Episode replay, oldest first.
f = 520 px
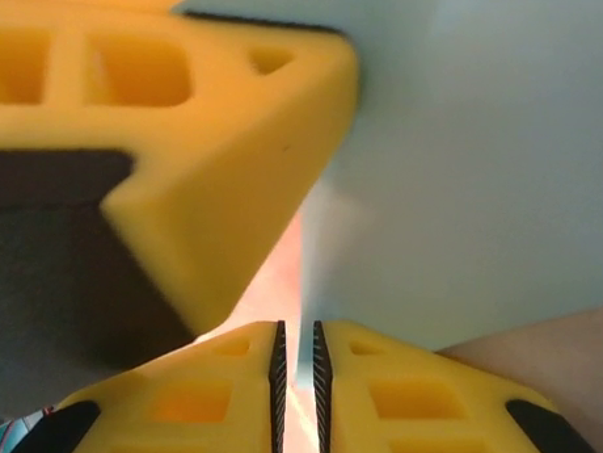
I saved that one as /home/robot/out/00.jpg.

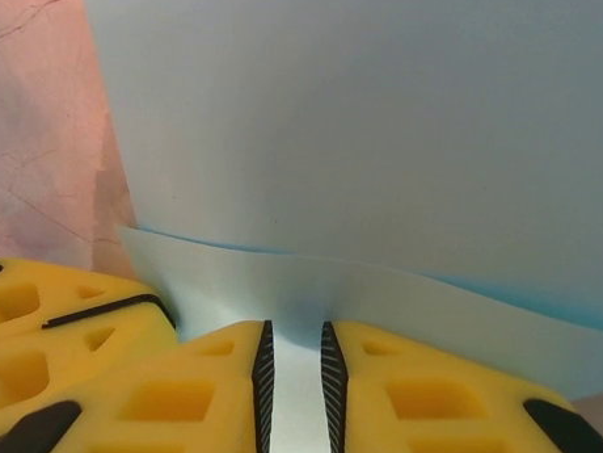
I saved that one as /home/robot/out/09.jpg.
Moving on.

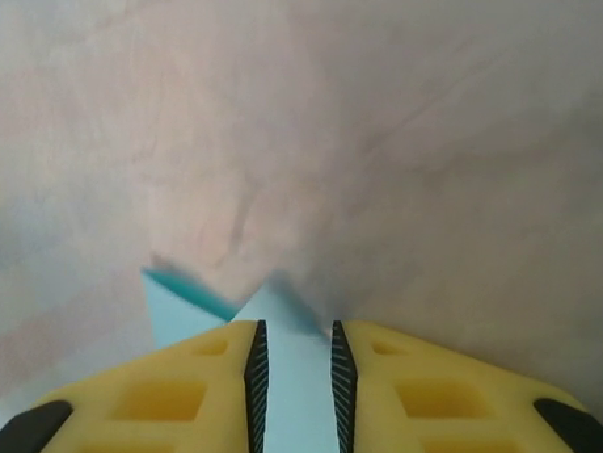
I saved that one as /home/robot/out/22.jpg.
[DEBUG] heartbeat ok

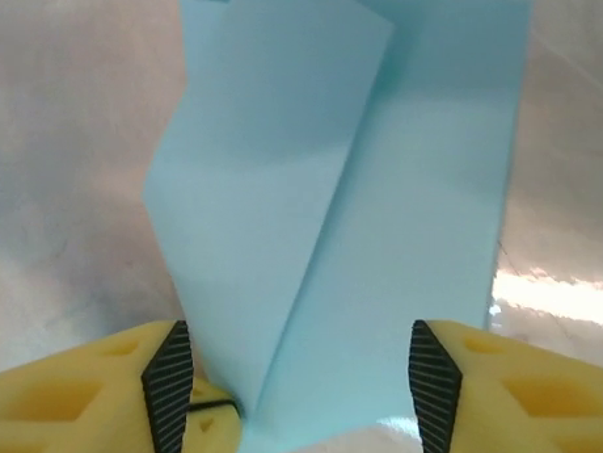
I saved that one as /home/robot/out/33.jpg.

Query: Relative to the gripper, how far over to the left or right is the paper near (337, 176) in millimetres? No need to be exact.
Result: right 11 mm
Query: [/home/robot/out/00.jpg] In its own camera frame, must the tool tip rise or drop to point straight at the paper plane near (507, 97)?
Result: up
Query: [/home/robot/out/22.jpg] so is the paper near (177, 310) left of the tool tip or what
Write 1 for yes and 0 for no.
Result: 1
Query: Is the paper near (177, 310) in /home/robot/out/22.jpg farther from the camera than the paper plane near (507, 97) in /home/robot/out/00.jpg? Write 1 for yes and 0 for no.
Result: 1
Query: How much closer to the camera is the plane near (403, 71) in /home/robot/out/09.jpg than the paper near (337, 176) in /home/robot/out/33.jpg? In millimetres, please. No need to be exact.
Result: 74 mm
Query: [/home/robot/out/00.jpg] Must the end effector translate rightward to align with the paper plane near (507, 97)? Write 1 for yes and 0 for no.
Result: 1
